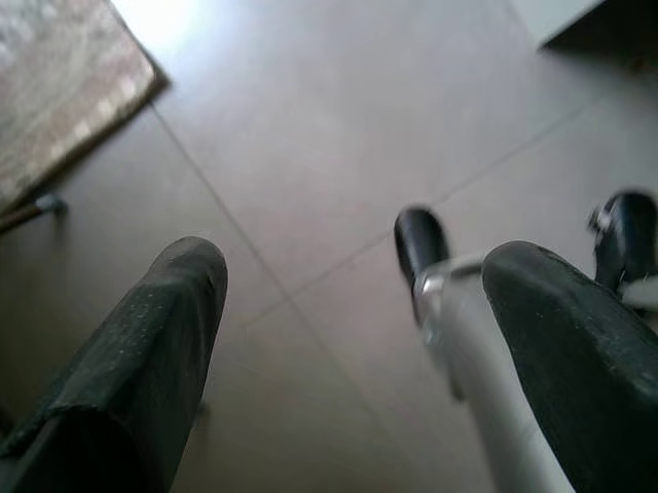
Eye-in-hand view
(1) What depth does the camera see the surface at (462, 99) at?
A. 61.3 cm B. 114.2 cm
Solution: A.
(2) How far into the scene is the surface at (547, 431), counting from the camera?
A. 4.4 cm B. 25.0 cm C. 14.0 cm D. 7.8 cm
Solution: D.
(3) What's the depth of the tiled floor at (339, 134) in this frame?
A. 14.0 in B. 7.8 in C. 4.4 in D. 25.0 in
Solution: D.
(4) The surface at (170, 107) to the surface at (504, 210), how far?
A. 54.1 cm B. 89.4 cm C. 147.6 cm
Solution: A.
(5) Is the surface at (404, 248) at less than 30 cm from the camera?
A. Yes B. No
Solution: B.
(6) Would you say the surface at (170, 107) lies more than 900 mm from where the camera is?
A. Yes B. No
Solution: B.
